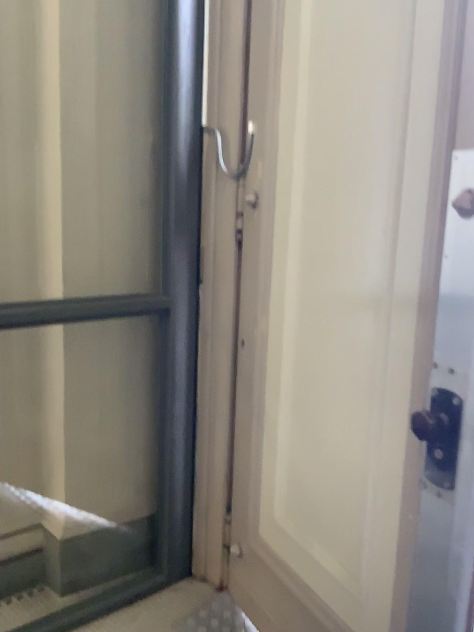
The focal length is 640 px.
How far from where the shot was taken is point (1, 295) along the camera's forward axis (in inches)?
90.9

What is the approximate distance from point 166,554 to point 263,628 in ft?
1.73

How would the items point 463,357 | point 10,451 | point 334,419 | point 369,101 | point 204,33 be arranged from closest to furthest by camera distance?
point 463,357, point 369,101, point 334,419, point 204,33, point 10,451

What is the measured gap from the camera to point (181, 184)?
227cm

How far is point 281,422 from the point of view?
2.05m

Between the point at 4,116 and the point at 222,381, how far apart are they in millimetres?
1223

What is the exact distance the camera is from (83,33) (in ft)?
7.17

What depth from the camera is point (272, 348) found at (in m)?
2.05

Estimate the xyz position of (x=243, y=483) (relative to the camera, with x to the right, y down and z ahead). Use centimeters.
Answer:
(2, 61, 231)

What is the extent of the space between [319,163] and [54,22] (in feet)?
3.55

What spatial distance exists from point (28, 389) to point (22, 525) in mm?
525

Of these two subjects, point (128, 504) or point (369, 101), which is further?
point (128, 504)

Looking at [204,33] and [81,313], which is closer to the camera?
[81,313]

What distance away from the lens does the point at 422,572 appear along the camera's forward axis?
4.78 ft

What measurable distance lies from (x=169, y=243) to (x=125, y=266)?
22 centimetres

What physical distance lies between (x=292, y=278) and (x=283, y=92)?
561 millimetres

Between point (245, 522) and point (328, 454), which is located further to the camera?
point (245, 522)

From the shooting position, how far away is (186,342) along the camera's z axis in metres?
2.37

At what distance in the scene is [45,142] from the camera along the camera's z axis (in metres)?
2.28

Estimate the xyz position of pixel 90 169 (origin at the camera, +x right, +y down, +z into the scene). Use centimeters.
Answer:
(-53, -52, 228)

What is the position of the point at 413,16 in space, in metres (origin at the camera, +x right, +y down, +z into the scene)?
(0.39, -0.67, 1.43)

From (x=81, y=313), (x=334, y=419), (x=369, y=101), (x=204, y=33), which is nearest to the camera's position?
(x=369, y=101)

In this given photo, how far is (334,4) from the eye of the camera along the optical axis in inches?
67.0
